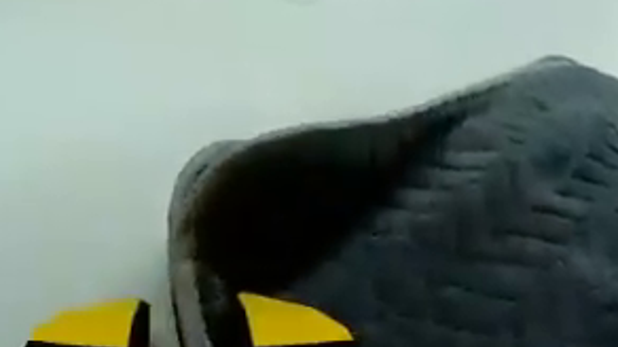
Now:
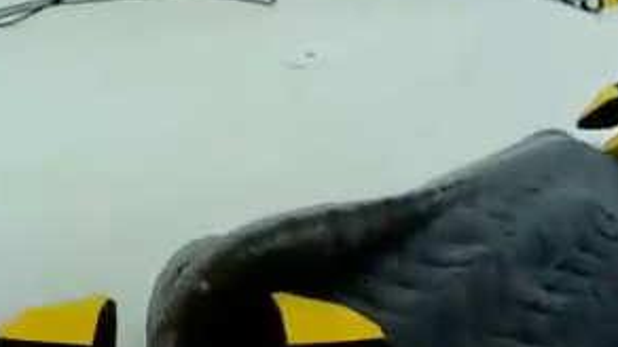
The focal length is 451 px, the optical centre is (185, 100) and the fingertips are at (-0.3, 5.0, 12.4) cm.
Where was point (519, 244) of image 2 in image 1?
[535, 153]
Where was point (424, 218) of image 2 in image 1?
[440, 122]
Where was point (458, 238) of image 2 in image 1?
[474, 147]
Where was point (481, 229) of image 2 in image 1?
[496, 140]
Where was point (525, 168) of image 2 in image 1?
[535, 86]
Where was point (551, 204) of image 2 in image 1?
[563, 119]
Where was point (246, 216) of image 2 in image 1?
[272, 127]
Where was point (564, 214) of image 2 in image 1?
[576, 128]
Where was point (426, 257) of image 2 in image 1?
[445, 162]
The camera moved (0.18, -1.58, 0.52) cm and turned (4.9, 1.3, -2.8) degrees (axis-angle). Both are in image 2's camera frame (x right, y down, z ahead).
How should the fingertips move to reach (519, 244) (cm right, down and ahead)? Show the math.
In image 1: (535, 153)
Lens distortion: too large to triangulate
Depth ≈ 15.0 cm
Right of the camera ≈ 14.7 cm
Down from the camera ≈ 6.3 cm
Offset = (right, down, depth) - fingertips = (14.7, 6.3, 15.0) - (-0.3, 5.0, 12.4) = (15.0, 1.3, 2.6) cm
Would closing now pinch that exact spot? no
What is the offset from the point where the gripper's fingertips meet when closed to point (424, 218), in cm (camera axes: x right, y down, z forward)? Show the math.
In image 1: (440, 122)
Lens distortion: too large to triangulate
Depth ≈ 16.9 cm
Right of the camera ≈ 10.3 cm
Down from the camera ≈ 5.1 cm
Offset = (right, down, depth) - fingertips = (10.3, 5.1, 16.9) - (-0.3, 5.0, 12.4) = (10.6, 0.1, 4.5) cm
Would closing now pinch that exact spot? no
